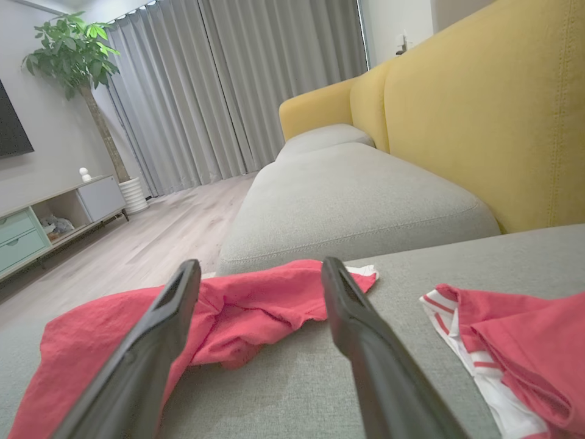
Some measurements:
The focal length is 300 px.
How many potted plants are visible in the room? One potted plant.
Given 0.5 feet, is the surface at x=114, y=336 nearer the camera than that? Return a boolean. false
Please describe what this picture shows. Two gripper fingers extend over a grey sofa seat on which red fabric items with white trim are lying, with a yellow backrest, grey curtains, a tall potted plant and a low cabinet in the background.
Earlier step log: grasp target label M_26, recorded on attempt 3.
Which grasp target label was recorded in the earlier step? The recorded grasp target label was M_26.
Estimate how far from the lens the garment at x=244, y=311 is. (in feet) 0.9 feet
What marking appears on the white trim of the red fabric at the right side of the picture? The white trim is marked with red stripes.
